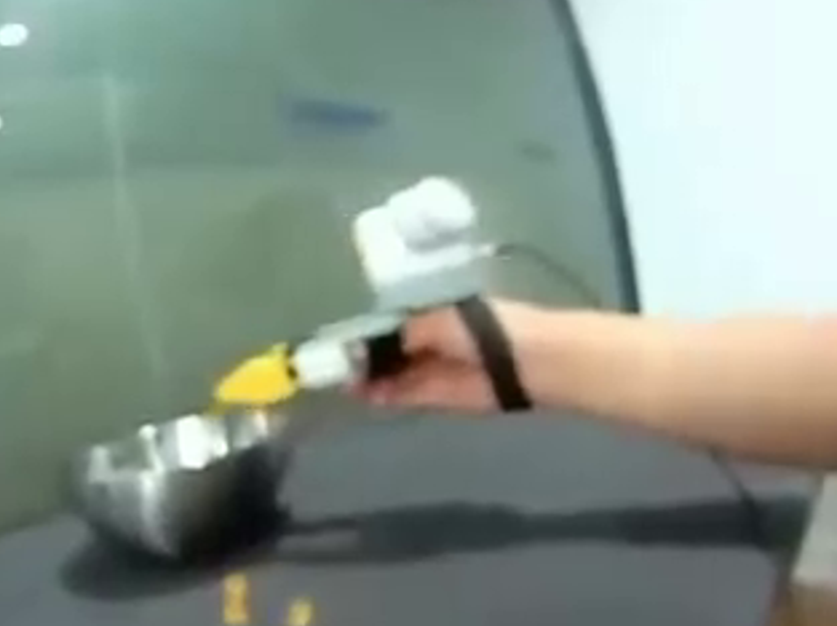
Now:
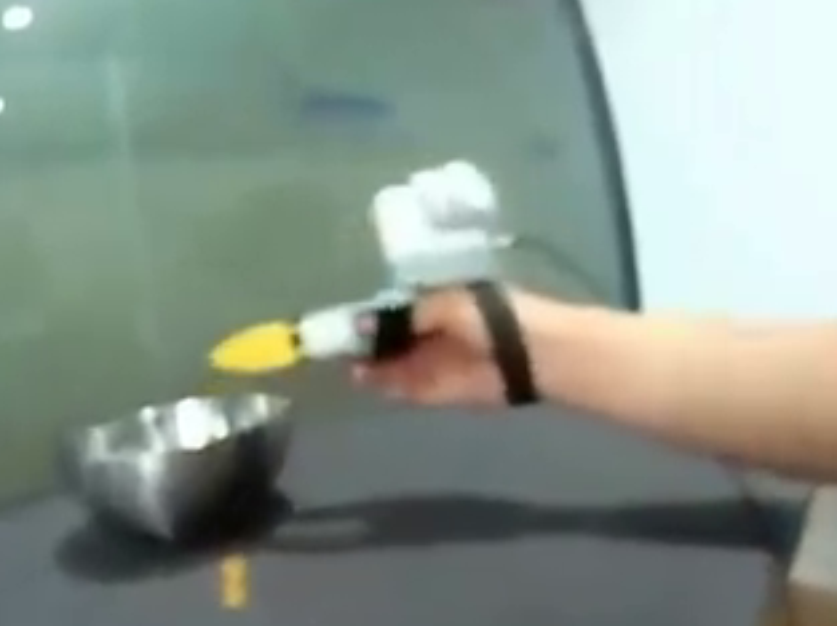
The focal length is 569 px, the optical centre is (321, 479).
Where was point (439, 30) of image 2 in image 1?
[431, 39]
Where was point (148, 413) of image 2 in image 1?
[148, 431]
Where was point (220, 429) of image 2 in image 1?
[220, 447]
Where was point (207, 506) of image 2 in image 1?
[208, 524]
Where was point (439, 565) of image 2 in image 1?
[441, 575]
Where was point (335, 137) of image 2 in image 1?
[330, 149]
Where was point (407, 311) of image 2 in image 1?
[397, 335]
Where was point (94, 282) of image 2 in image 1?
[94, 299]
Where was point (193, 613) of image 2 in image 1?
out of view
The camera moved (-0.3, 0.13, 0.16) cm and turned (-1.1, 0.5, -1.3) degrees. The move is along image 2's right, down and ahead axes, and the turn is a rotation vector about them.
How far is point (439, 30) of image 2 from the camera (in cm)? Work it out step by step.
In image 1: (431, 39)
Lens distortion: too large to triangulate
Estimated depth ≈ 91.3 cm
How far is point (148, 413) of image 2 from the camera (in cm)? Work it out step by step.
In image 1: (148, 431)
Lens distortion: small
Without the rotation = (148, 431) rotated by (1.1, -0.5, 1.3) degrees = (143, 416)
Shift in x = 143 - 148 = -5 px, too small to triangulate
Estimated depth ≈ 52.9 cm
